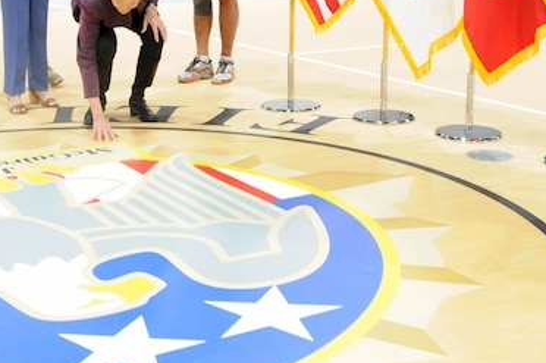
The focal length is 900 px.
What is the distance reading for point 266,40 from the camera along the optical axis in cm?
760

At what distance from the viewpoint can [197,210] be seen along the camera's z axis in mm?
3222

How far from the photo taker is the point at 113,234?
9.75 feet

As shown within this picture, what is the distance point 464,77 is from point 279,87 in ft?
4.36

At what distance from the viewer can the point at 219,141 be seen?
13.8 ft

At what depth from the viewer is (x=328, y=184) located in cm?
358

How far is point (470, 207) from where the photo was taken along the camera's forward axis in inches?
132

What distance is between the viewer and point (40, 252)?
9.25 ft

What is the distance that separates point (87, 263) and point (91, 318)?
38cm

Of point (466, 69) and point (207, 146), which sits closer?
point (207, 146)

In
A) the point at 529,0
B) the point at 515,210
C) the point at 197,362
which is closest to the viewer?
the point at 197,362

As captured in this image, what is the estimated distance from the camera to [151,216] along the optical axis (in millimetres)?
3150

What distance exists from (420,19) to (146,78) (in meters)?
1.43

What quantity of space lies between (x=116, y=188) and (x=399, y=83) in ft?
9.15

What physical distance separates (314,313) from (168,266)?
52cm

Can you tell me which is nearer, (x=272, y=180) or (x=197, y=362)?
(x=197, y=362)

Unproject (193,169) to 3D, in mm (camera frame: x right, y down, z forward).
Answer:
(-333, -50, 3720)

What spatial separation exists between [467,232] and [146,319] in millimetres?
1236

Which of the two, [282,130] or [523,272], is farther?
[282,130]

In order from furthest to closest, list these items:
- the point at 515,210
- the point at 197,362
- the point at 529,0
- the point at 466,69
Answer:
the point at 466,69, the point at 529,0, the point at 515,210, the point at 197,362

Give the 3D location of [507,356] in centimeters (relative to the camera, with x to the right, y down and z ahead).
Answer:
(57, 43, 227)

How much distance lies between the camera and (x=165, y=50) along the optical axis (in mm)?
6871

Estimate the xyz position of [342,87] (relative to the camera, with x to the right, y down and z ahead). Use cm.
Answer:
(43, -59, 562)
